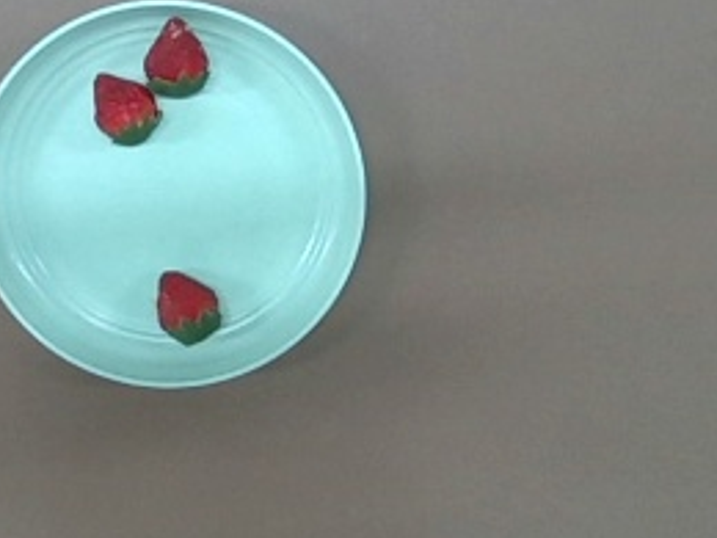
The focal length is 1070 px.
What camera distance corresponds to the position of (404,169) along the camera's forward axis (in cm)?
56.1

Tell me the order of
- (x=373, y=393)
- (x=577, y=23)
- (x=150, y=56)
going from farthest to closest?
(x=373, y=393) > (x=577, y=23) > (x=150, y=56)

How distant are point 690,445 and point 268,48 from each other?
323 millimetres

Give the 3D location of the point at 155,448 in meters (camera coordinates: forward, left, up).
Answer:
(0.586, 0.112, -0.098)

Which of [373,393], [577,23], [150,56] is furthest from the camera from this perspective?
[373,393]

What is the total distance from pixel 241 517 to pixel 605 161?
0.908 ft

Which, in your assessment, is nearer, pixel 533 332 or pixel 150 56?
pixel 150 56

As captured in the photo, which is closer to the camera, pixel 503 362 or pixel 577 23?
pixel 577 23

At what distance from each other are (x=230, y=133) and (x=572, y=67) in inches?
7.01

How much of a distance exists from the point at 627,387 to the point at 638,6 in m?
0.205

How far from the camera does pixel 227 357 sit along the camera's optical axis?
21.81 inches

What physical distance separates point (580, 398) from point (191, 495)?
0.221m

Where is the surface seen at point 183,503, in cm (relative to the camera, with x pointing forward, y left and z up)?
(59.7, 9.9, -13.0)

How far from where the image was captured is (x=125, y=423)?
580 mm

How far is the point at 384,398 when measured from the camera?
59.3cm

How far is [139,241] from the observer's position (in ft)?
1.802

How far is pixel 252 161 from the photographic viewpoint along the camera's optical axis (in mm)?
545

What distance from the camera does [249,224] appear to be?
55.3cm

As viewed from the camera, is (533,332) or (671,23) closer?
(671,23)

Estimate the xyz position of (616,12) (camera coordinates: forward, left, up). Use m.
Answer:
(0.551, -0.129, 0.130)

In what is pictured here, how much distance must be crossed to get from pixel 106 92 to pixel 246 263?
11.5 centimetres

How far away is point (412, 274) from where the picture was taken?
0.576 metres

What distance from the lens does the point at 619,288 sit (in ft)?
1.942
